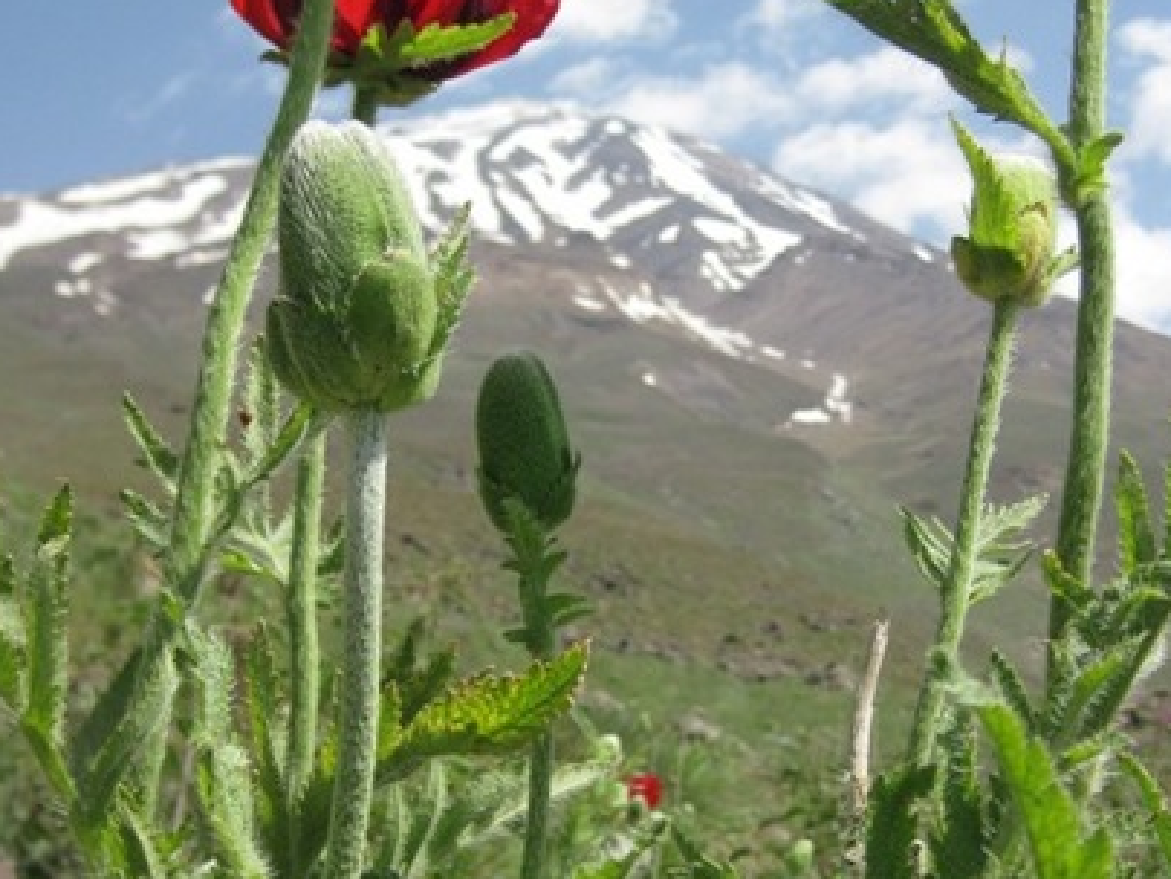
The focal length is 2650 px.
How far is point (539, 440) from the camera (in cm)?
64.1
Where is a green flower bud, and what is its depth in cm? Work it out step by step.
Location: (351, 279)
Edge pixels: (333, 128), (362, 409)
Size in the image = sqrt((362 - 333)**2 + (409 - 128)**2) = 282 px
Physical size ~ 5.6 cm
Distance from the camera = focal length * physical size / size in the image = 2650 * 5.6 / 282 = 52.6 cm
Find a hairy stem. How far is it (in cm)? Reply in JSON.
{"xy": [342, 813], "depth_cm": 51.5}
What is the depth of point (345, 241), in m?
0.531
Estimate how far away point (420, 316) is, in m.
0.531
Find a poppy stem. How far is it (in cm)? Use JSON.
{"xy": [209, 420], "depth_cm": 58.2}
